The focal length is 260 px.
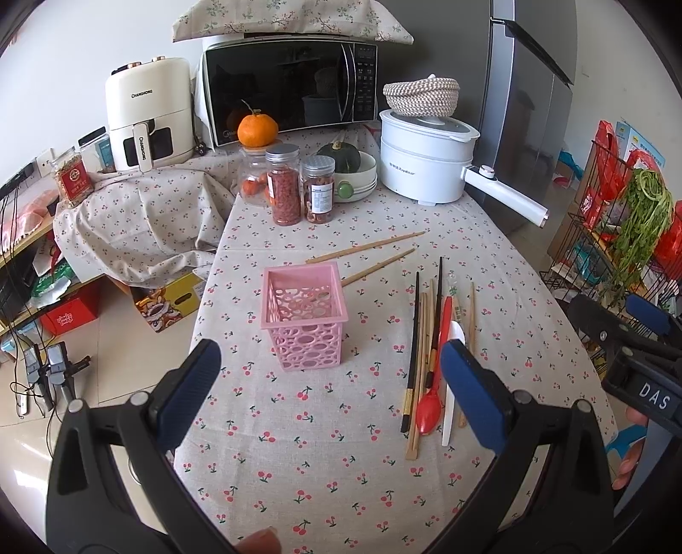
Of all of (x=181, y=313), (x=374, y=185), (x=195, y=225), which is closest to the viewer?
(x=374, y=185)

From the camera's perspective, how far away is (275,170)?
0.413 m

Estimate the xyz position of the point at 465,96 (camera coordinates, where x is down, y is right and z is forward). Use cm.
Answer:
(-47.3, 37.5, 53.7)

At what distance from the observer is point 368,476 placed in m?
0.193

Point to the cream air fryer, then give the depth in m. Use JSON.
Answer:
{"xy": [147, 113], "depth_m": 0.413}

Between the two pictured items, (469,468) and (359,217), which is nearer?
(469,468)

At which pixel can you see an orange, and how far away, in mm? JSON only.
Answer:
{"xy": [257, 130], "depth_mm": 443}

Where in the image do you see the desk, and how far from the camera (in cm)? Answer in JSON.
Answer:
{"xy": [341, 469], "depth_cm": 20.0}

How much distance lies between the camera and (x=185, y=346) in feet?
2.081

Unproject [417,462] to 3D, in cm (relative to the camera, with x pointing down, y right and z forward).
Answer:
(19.6, 8.8, 20.0)

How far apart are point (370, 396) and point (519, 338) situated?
0.783ft

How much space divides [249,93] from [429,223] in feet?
1.611

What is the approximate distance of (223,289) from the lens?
374 millimetres

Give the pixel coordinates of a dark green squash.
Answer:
(339, 156)

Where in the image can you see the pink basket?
(305, 315)

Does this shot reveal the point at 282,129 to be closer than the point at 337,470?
No

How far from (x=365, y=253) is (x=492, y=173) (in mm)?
324

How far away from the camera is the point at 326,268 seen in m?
0.262

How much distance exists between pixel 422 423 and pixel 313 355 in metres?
0.138

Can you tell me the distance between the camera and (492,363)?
0.907 feet

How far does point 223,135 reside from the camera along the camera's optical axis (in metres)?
0.508

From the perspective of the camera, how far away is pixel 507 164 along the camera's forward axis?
59.9 cm
